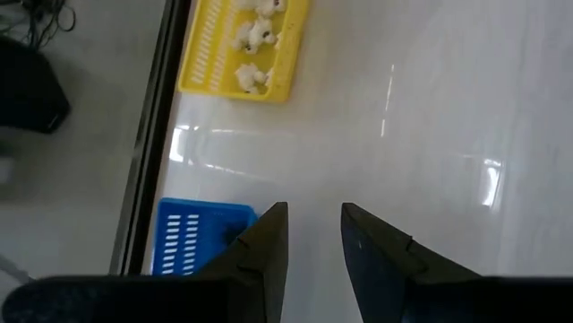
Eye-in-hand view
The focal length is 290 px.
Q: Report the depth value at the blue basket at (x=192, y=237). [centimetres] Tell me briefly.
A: The camera is 32.6 centimetres from the blue basket at (x=192, y=237).
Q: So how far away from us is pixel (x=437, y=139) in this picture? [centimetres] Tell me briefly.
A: 25.0 centimetres or so.
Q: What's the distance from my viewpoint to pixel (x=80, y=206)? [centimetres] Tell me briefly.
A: Around 181.8 centimetres.
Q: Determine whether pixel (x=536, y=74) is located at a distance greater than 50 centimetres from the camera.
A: No.
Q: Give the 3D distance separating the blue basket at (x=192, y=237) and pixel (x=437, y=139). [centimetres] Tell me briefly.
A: 27.0 centimetres or so.
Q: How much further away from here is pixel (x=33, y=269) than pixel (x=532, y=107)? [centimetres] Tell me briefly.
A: 171.1 centimetres behind.
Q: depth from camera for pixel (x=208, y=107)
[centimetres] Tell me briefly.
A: Somewhere near 35.8 centimetres.
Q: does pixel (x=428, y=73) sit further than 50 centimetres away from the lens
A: No.
